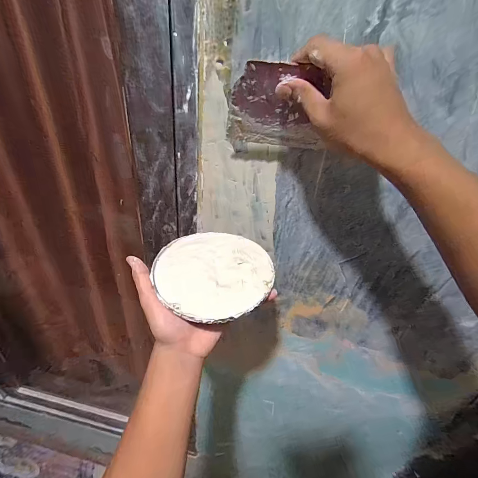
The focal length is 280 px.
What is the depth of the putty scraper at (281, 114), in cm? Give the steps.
Endpoints: (229, 95), (329, 95)
True span ≈ 11.3 cm
Span in pixels = 329 - 229 = 100 px
Depth = focal length * true span / span in pixels = 280 * 11.3 / 100 = 31.6 cm
